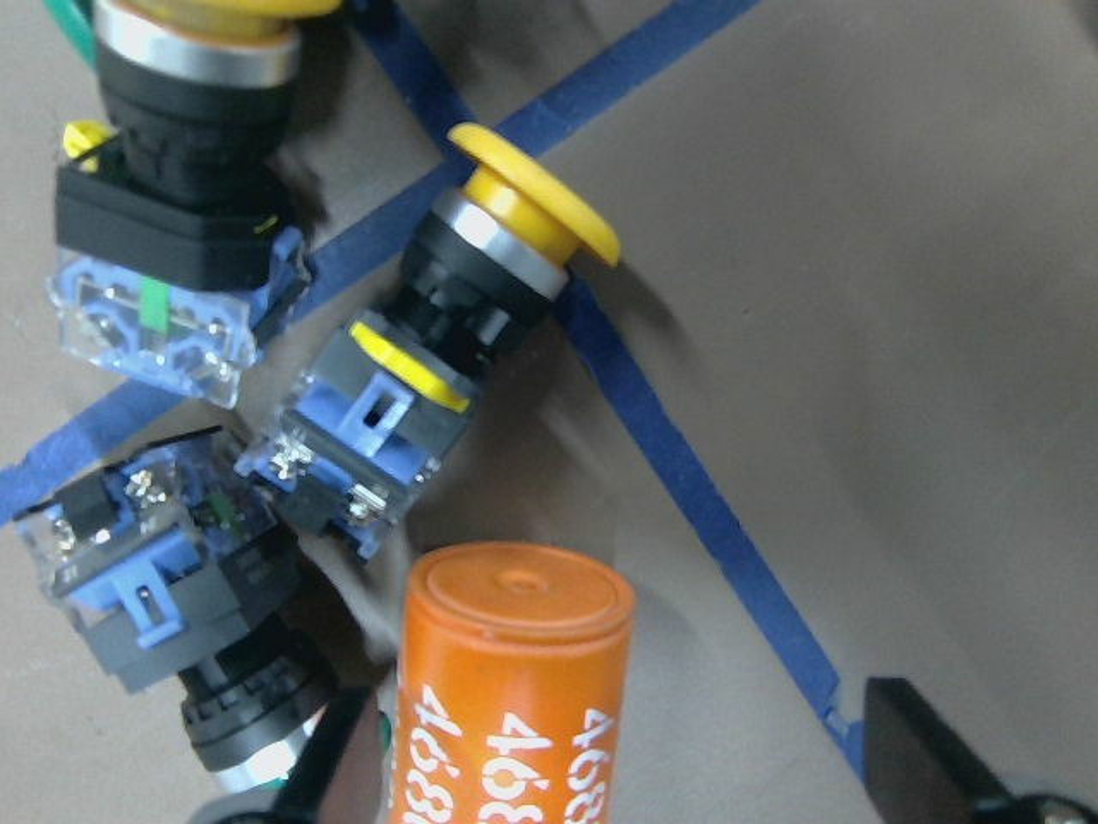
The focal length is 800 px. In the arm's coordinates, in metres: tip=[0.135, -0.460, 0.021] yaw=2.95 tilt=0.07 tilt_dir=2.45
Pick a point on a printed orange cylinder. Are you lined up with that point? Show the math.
Printed orange cylinder: at (515, 687)
Where the gripper would land: (615, 700)
Error right in the image: about -0.020 m
Error up in the image: about 0.014 m
Image right, in the arm's axes = (cos(yaw), sin(yaw)) = (cos(2.95), sin(2.95)) = (-0.982, 0.190)
Image up, in the arm's axes = (-sin(yaw), cos(yaw)) = (-0.190, -0.982)
Move = error right * image right + error up * image up = -0.020 * (-0.982, 0.190) + 0.014 * (-0.190, -0.982) = (0.017, -0.018) m
Target = tip + move = (0.135, -0.460) + (0.017, -0.018) = (0.152, -0.478) m
Length of the move = sqrt(0.017^2 + (-0.018)^2) = 0.025 m
Lined up (within 0.02 m)? 0.025 >= 0.02, so no
